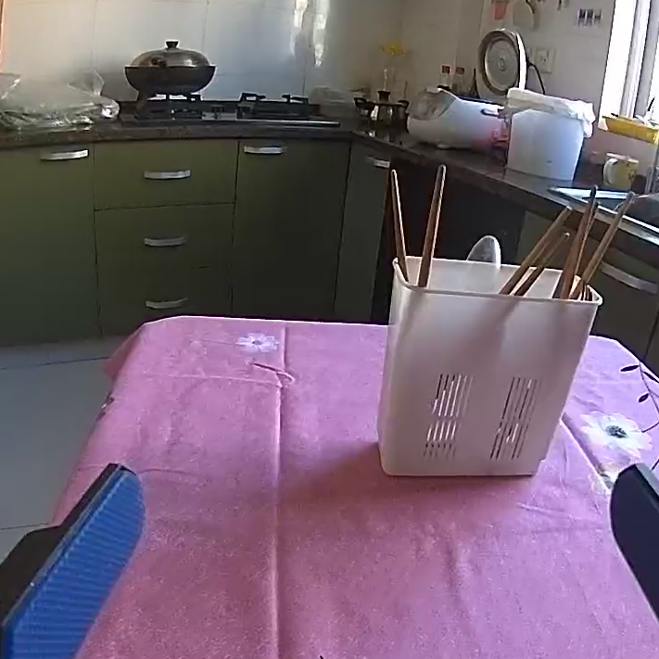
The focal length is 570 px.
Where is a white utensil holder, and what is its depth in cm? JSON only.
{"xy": [481, 369], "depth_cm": 39.0}
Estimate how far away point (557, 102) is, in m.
1.34
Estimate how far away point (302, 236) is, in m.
2.00
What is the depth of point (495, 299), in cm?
36.6
